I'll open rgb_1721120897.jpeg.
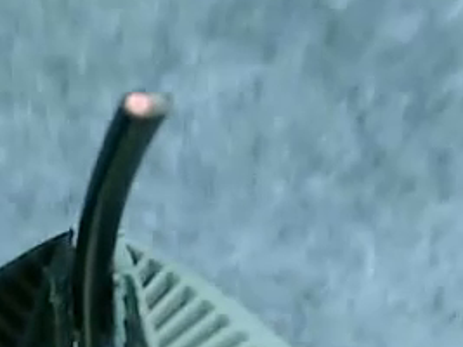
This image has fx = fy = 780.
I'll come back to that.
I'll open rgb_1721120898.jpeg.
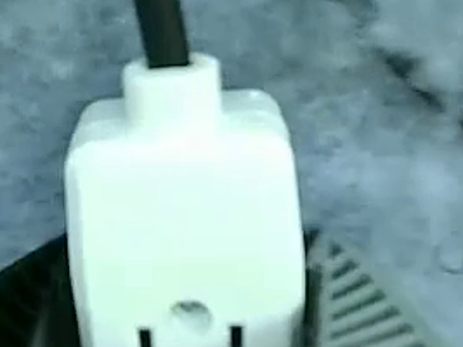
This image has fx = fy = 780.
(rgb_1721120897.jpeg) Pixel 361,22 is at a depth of 15 centimetres.
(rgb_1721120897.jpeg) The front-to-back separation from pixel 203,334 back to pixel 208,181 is 5 centimetres.
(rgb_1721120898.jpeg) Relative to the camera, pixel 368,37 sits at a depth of 12 centimetres.
